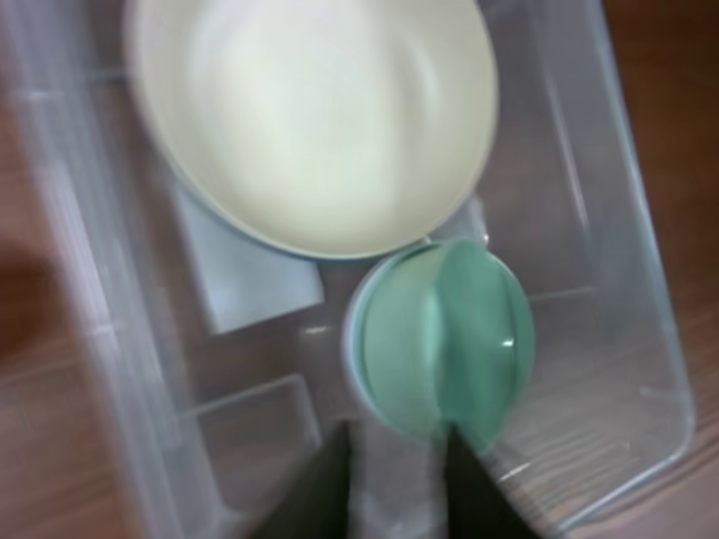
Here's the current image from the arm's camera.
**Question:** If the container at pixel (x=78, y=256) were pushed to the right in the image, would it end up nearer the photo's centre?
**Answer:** yes

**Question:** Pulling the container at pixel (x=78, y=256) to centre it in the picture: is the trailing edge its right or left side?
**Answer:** left

